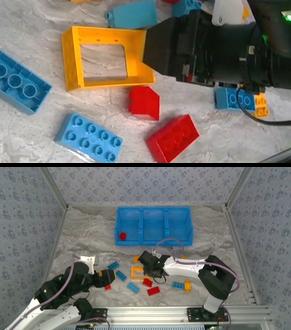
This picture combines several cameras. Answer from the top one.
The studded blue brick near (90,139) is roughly three centimetres across.
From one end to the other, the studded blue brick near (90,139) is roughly seven centimetres.
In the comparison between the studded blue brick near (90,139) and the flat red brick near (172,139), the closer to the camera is the studded blue brick.
